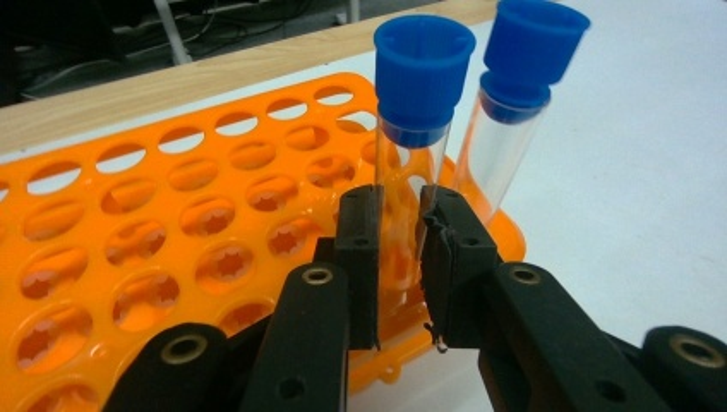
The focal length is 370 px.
From the camera, how far is the orange rack seen at x=172, y=232 in centimetres? Format: JSON Answer: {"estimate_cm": 11.8}
From the camera, how far is the blue-capped tube seen at x=412, y=162 in centimetres? Format: JSON Answer: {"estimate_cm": 6.7}
From the camera, how far is the spot at x=26, y=69 in centimetres? Format: JSON Answer: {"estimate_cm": 146.3}
From the camera, how far is the spot at x=578, y=287 in centimetres? Format: JSON Answer: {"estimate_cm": 15.9}
